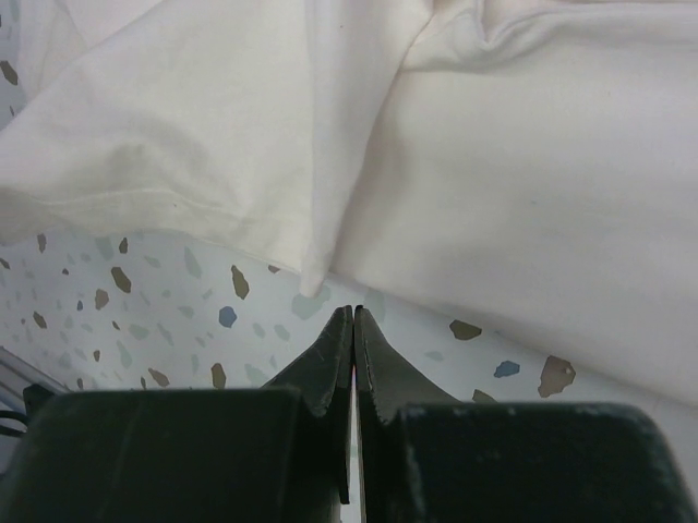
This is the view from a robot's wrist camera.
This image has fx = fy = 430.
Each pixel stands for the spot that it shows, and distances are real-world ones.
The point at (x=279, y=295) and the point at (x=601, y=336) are 15.1 centimeters apart.
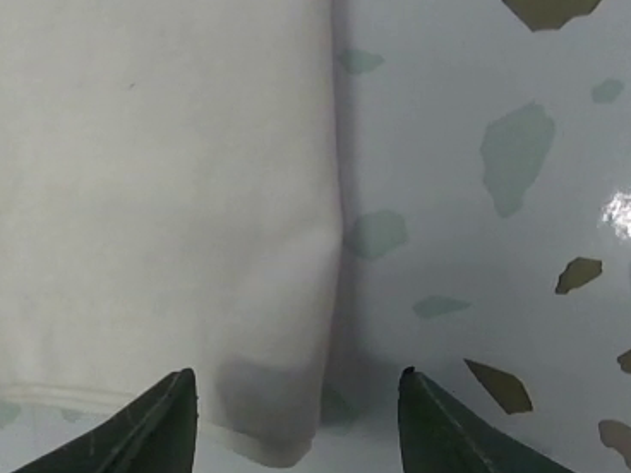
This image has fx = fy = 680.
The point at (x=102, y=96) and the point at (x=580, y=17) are 10.0 centimeters apart.
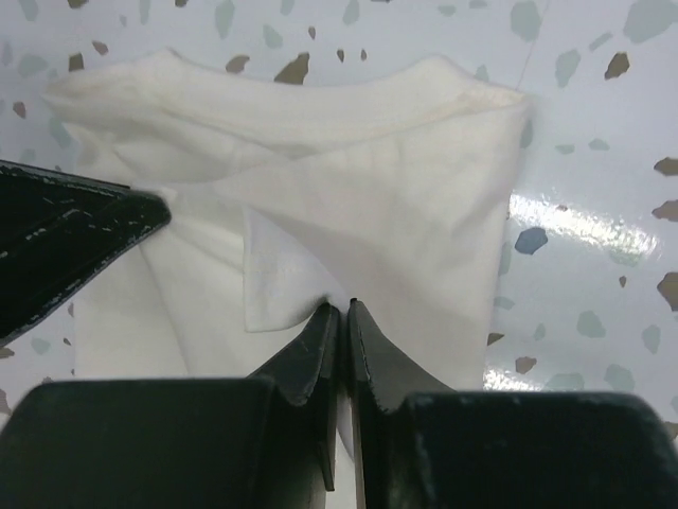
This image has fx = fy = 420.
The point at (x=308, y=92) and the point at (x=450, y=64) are 7.3 centimeters apart.
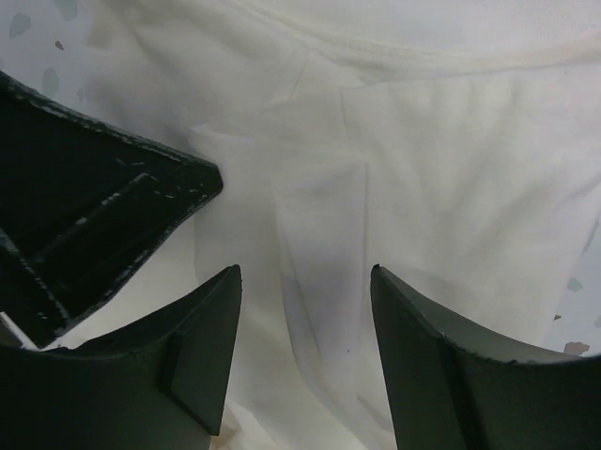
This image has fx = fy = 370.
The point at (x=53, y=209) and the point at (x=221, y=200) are 8.7 centimeters apart.
